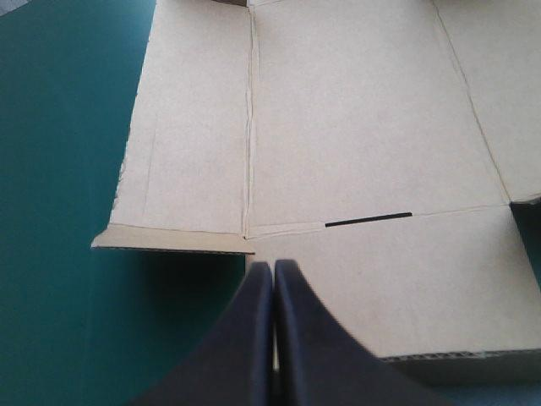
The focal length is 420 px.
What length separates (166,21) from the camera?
0.429 meters

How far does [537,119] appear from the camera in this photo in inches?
11.97

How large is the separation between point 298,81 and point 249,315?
0.324 metres

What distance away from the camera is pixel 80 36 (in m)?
0.526

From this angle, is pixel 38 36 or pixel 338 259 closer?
pixel 338 259

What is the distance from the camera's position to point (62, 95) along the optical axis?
0.469m

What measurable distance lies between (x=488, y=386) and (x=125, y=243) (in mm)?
231

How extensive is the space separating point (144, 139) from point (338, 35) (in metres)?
0.208

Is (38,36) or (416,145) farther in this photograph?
(38,36)

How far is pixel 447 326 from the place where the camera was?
248 mm

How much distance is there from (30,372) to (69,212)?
5.14 inches

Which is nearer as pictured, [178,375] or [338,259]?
[178,375]

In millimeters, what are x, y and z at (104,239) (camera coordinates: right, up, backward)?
(-108, -38, -279)

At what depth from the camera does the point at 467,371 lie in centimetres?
23.5

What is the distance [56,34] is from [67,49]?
4.6 cm

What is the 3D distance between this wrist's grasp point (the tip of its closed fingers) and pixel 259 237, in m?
0.191

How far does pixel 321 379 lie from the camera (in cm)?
6.4

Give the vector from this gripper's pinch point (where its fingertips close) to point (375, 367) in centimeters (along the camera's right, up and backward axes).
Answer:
(1.6, 0.2, 5.3)

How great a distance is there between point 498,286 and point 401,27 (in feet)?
0.805

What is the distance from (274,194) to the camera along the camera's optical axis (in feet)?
1.075

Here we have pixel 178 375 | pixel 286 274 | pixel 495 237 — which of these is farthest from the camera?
pixel 495 237

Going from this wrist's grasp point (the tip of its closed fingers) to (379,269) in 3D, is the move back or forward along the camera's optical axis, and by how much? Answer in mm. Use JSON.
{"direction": "forward", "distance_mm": 156}

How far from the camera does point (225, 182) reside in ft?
1.119

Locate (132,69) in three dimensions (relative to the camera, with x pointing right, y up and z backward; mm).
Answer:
(-148, 123, -461)

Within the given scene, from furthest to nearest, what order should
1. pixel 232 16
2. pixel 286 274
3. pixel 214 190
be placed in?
pixel 232 16
pixel 214 190
pixel 286 274

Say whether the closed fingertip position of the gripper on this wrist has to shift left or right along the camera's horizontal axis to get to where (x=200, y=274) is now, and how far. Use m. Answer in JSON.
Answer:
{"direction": "left", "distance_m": 0.051}

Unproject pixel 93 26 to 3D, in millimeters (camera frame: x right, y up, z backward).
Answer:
(-218, 196, -531)
